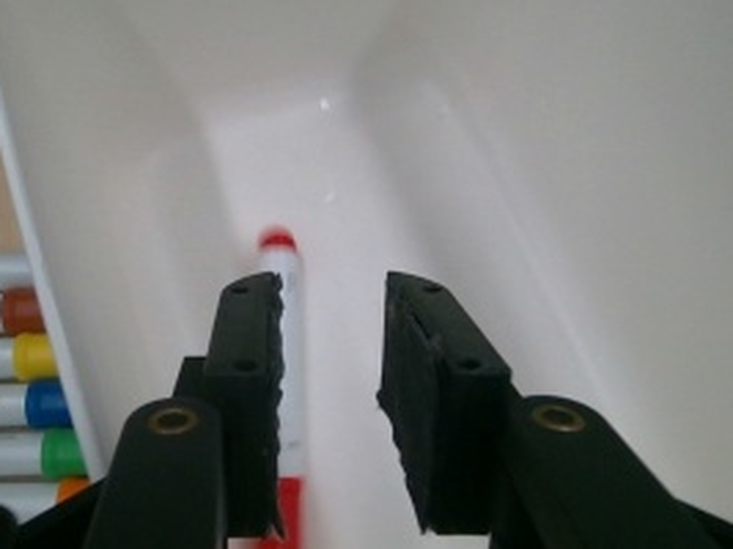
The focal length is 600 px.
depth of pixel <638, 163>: 8.3 in.
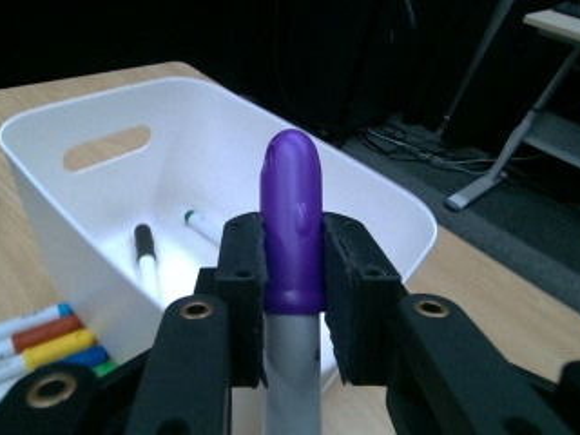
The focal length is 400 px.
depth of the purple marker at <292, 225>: 4.0 in.
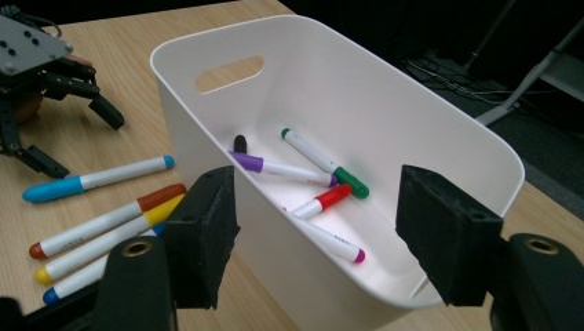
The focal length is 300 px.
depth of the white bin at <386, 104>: 11.5 in.
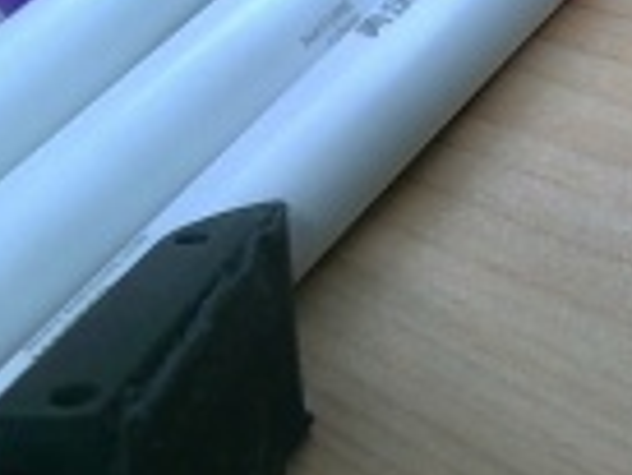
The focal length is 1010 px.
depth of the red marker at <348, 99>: 4.1 in.
